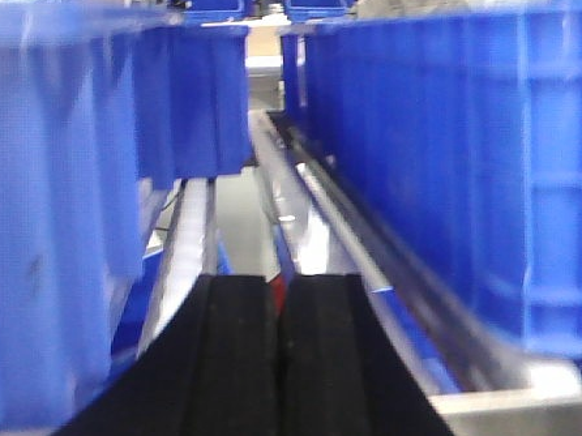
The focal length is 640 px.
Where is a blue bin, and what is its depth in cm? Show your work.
Location: (536, 176)
Opposite edges: (490, 12), (508, 339)
Apparent size = sqrt((508 - 490)**2 + (339 - 12)**2) = 327 px
Physical size ~ 15.7 cm
Distance from the camera = focal length * physical size / apparent size = 640 * 15.7 / 327 = 30.7 cm
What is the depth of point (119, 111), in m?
0.371
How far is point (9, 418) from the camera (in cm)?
24.8
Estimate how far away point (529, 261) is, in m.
0.297
